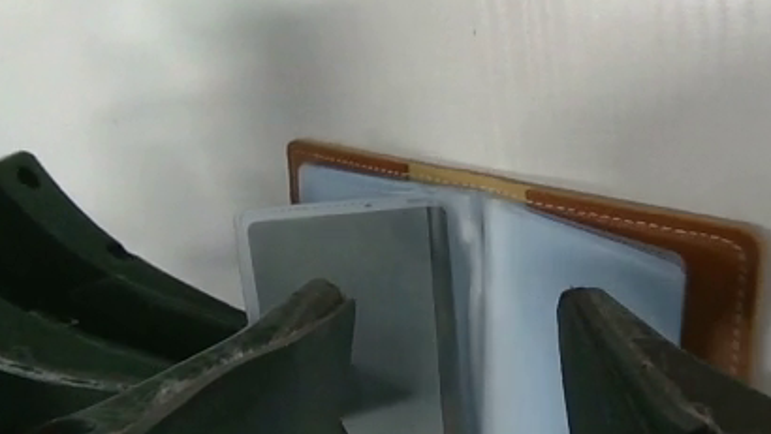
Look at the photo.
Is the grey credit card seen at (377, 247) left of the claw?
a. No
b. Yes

b

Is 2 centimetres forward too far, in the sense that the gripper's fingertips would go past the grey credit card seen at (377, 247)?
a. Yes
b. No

b

